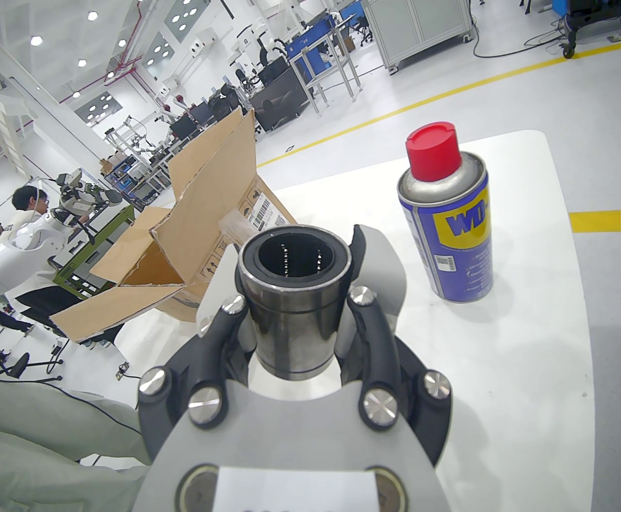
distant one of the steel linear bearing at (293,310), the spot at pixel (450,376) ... the spot at pixel (450,376)
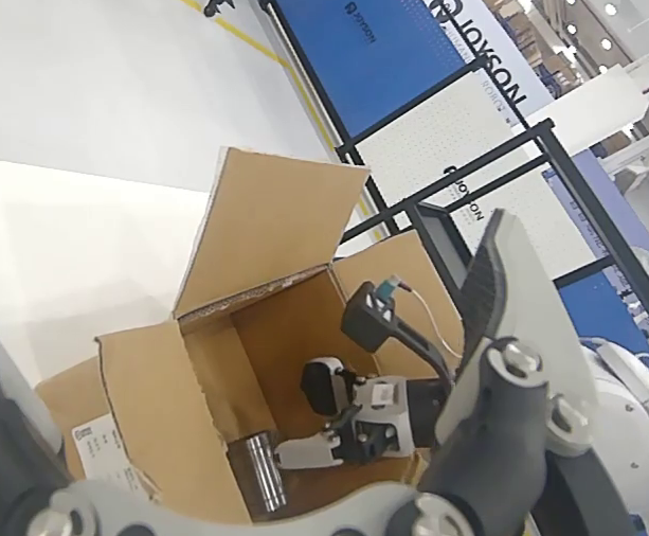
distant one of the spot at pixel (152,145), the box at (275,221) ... the spot at pixel (152,145)
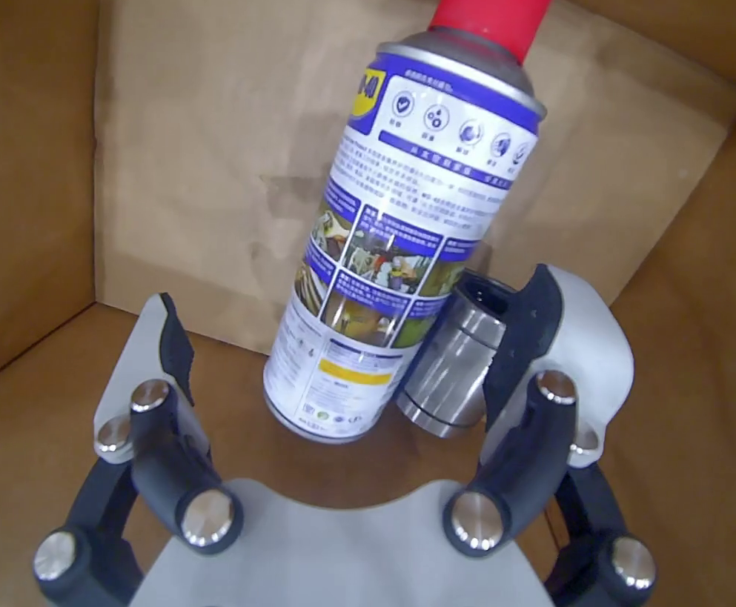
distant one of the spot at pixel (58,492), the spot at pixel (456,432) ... the spot at pixel (456,432)
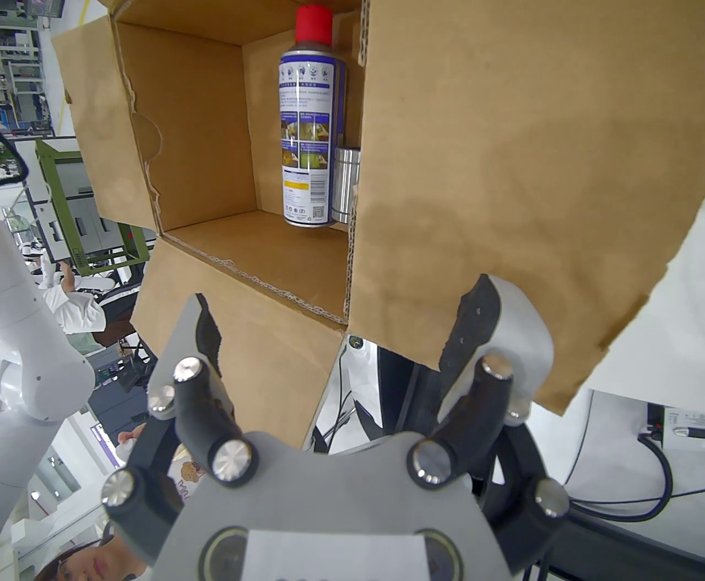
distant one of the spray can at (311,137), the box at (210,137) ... the box
